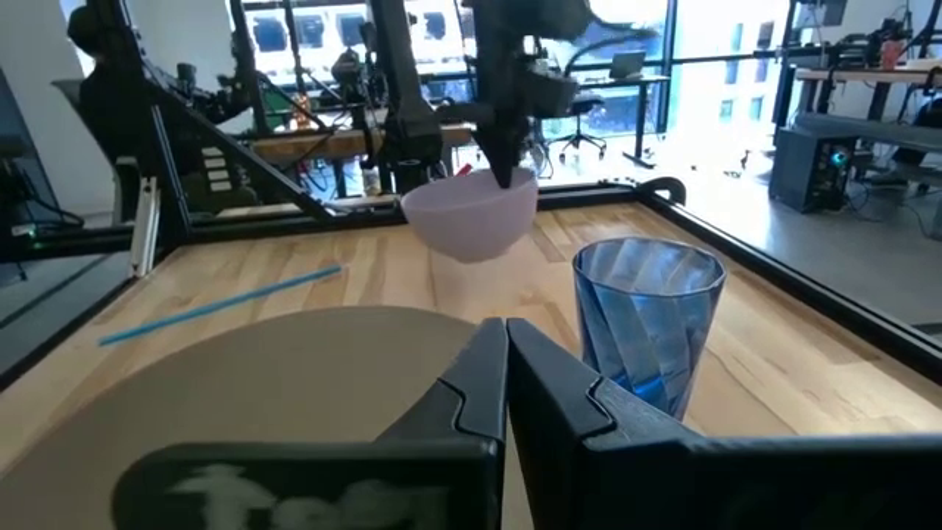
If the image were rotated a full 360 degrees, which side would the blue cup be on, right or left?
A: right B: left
A
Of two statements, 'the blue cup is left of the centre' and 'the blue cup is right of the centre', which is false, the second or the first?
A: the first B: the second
A
